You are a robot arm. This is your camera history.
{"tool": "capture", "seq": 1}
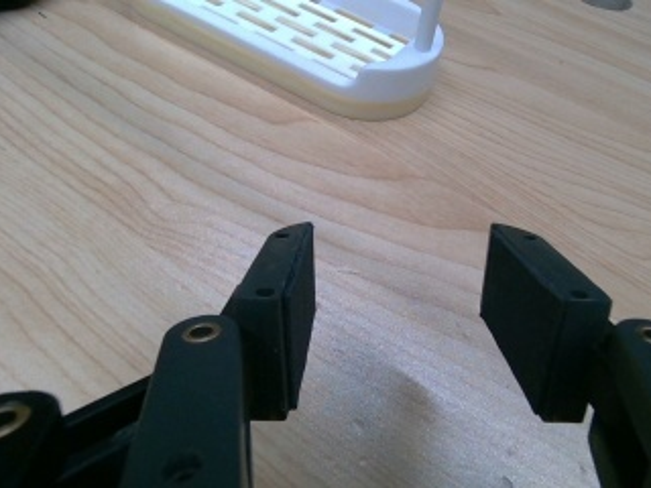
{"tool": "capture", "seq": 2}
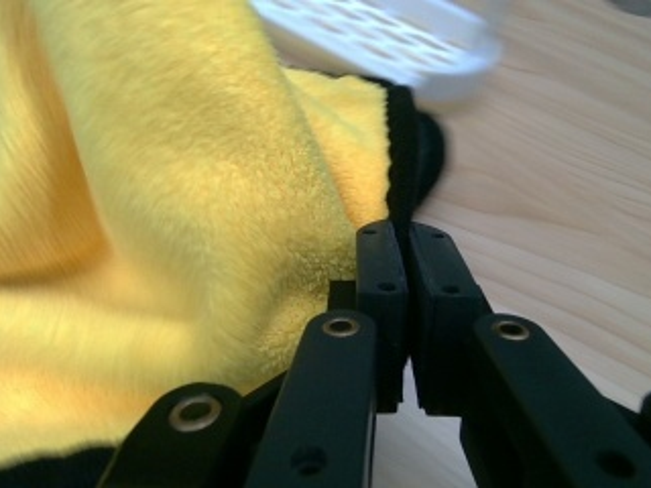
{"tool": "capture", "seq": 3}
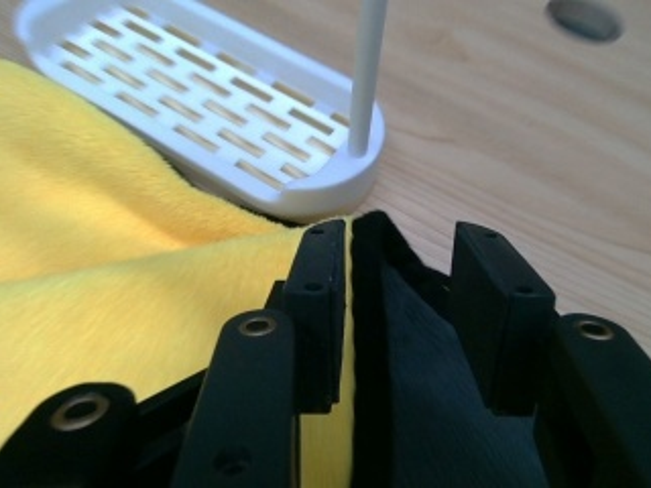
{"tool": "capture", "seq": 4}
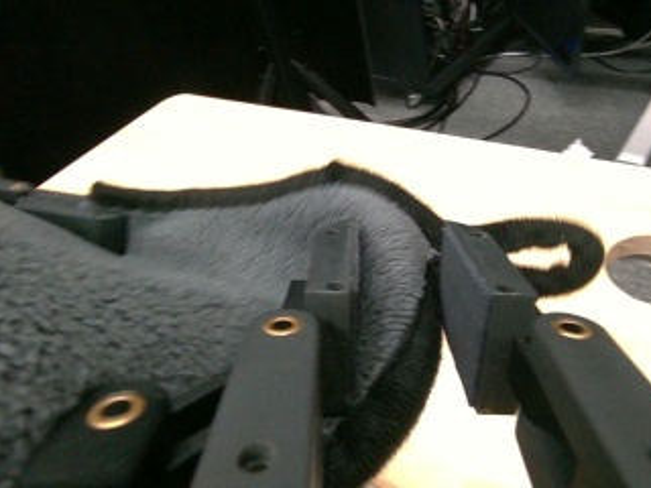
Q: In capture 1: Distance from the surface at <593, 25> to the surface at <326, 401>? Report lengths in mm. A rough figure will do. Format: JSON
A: {"result_mm": 284}
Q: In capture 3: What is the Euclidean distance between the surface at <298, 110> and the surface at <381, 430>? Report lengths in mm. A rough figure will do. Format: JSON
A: {"result_mm": 132}
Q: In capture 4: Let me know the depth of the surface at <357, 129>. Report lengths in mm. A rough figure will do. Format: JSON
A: {"result_mm": 398}
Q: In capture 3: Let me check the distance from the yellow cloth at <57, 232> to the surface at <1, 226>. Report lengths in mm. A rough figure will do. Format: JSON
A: {"result_mm": 20}
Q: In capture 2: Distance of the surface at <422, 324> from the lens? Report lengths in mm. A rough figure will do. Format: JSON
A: {"result_mm": 78}
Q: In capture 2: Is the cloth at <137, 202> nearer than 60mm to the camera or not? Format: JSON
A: {"result": false}
